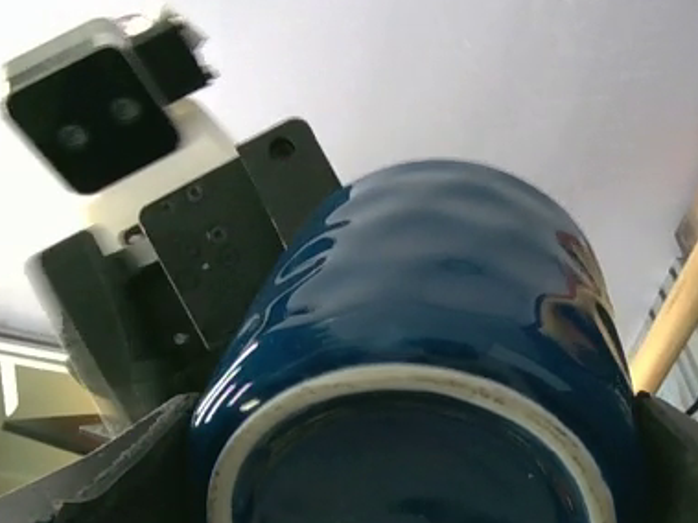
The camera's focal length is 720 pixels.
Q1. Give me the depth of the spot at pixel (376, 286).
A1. 11.5 cm

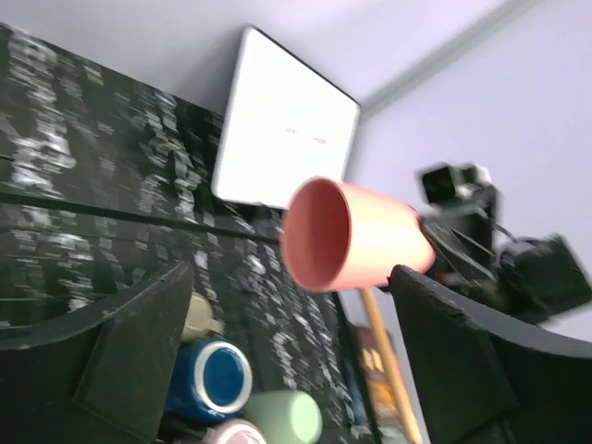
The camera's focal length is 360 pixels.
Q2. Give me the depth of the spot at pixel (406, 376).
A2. 81.9 cm

